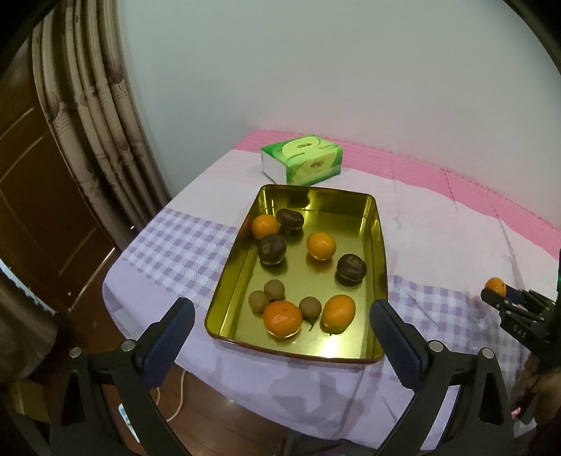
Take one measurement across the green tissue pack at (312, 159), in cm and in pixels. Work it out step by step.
Actual size ~ 16.1 cm
Endpoints: (261, 165), (342, 157)
Size in the image = sqrt((342 - 261)**2 + (165 - 157)**2) = 81 px
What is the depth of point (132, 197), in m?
0.878
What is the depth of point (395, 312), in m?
0.089
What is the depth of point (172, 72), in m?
0.535
